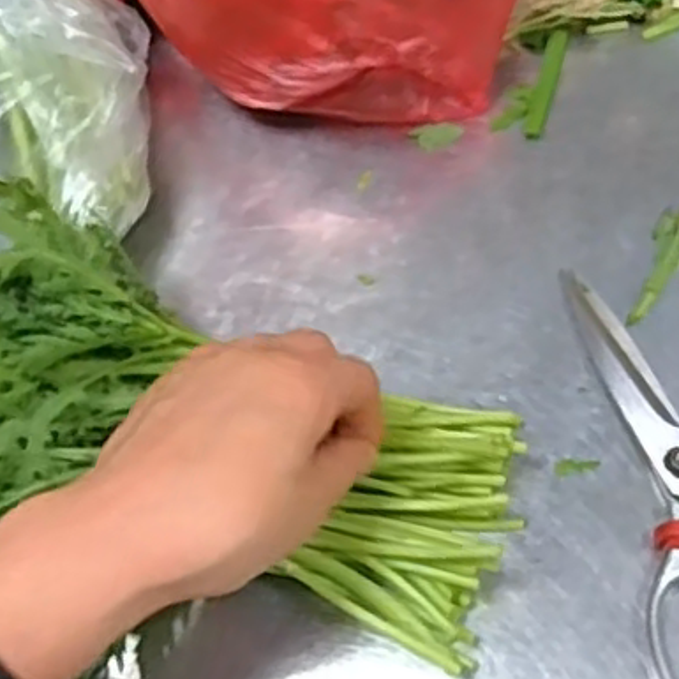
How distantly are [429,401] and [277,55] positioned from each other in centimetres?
16.5

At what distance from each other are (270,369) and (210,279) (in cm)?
14.5

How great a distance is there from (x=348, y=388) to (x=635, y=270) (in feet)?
0.542

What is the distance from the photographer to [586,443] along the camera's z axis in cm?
42.4

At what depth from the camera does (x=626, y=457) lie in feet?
1.368

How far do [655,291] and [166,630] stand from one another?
0.816ft

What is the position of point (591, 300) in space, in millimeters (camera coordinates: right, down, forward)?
(113, -17, 446)

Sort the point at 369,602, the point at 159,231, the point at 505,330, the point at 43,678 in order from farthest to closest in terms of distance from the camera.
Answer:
the point at 159,231 > the point at 505,330 > the point at 369,602 > the point at 43,678

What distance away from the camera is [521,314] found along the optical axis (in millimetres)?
448

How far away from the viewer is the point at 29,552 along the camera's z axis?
309 mm

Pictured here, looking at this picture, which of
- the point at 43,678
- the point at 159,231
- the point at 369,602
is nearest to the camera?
the point at 43,678

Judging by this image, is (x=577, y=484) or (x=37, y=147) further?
(x=37, y=147)

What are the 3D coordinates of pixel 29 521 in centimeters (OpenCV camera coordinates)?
(-9.1, 5.4, 32.0)

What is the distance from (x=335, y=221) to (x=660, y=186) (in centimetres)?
15.4

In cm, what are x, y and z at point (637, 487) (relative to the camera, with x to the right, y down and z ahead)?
(12.3, 6.1, 41.0)

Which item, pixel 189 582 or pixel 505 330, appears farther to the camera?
pixel 505 330

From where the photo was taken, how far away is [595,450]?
421 millimetres

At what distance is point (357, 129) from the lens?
0.509 meters

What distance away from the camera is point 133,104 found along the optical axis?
47.4 cm

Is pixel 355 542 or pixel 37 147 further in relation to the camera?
pixel 37 147

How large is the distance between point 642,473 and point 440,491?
8.5 cm

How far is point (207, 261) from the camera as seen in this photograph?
490 mm

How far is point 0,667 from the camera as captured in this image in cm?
29.1
